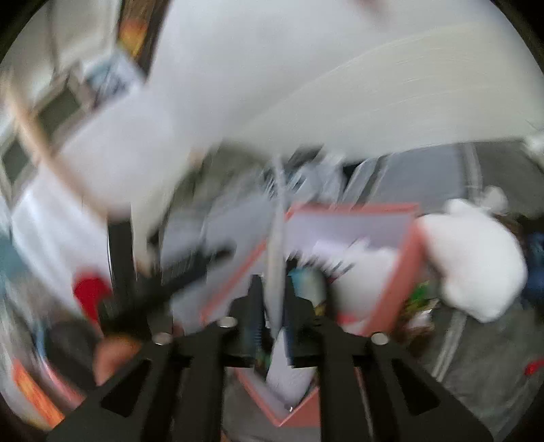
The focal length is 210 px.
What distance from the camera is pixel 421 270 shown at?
9.95 inches

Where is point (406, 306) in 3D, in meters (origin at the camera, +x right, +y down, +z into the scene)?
(0.185, 0.104, 0.236)

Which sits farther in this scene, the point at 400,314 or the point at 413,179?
the point at 413,179

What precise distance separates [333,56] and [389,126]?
0.327 metres

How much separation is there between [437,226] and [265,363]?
0.340 meters

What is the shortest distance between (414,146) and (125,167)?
1.523 metres

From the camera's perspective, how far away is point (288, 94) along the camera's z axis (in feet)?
2.595

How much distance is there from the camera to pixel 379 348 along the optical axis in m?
0.062

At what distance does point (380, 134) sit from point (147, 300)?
0.840 metres

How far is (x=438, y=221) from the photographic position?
227 mm

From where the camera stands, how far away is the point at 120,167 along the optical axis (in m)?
1.060

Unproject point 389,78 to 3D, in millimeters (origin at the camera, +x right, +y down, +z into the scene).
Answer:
(372, -490, 463)

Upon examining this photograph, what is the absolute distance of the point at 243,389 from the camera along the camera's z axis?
0.290m

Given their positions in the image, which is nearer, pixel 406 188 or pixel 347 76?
pixel 406 188

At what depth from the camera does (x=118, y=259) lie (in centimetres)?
15.8

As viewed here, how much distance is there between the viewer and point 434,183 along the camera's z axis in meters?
0.359

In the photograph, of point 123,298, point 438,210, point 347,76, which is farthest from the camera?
point 347,76

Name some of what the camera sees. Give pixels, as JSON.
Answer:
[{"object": "box", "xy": [401, 272]}, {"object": "thin pale flat packet", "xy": [277, 272]}]
